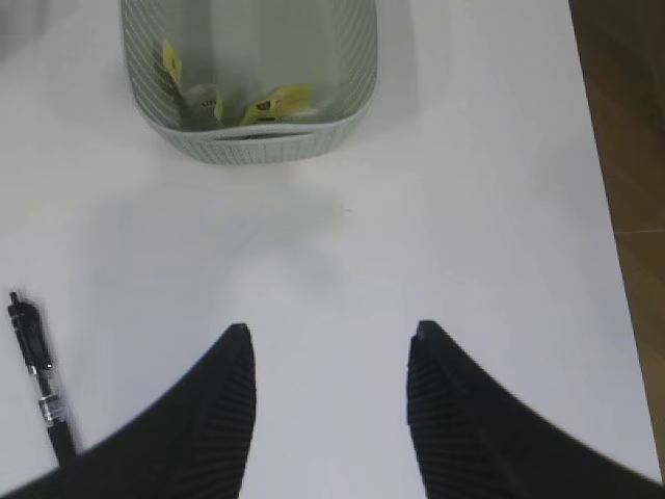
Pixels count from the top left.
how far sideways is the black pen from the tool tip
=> 20.0 cm to the left
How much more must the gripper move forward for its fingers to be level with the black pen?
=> 19.5 cm
